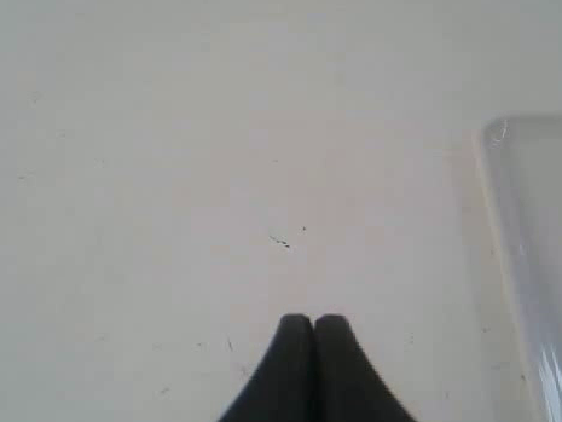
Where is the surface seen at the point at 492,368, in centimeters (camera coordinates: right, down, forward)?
(8.9, 6.6, 24.9)

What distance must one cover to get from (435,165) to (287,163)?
0.302 feet

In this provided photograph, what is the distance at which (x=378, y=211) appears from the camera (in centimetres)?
33.2

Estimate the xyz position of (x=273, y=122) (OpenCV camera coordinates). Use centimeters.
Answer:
(-0.5, -6.1, 41.3)

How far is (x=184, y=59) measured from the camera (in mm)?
501

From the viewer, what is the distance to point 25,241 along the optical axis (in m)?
0.34

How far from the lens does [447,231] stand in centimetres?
31.4

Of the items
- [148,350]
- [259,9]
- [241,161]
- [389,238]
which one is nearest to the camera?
[148,350]

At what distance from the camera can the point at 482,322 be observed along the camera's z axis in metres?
0.27

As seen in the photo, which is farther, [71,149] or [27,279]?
[71,149]

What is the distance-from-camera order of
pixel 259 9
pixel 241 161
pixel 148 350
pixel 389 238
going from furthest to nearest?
pixel 259 9 → pixel 241 161 → pixel 389 238 → pixel 148 350

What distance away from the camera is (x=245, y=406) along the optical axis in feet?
0.27

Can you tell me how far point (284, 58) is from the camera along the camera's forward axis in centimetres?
48.8

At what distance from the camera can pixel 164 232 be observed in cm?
33.4

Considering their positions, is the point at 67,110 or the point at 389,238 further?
the point at 67,110

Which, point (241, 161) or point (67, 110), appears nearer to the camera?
point (241, 161)

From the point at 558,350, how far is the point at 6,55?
495mm

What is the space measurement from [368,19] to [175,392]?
1.289 ft

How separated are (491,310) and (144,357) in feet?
0.52

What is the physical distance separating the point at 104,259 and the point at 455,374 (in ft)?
0.61

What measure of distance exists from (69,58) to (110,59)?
0.04 metres

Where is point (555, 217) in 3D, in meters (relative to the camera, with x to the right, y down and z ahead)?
(0.145, 0.003, 0.311)

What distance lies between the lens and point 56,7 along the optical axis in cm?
61.0
